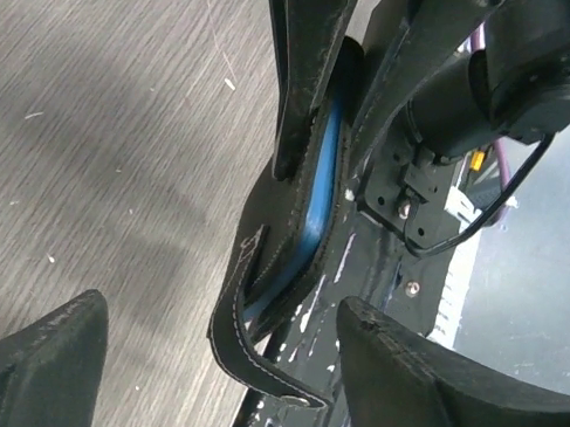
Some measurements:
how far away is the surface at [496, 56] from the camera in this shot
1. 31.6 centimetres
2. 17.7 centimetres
1
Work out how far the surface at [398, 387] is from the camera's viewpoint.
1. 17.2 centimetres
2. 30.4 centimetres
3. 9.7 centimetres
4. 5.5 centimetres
3
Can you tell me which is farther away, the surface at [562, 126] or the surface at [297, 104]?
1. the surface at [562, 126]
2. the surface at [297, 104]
1
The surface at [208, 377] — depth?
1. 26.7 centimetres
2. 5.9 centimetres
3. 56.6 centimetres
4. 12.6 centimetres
1
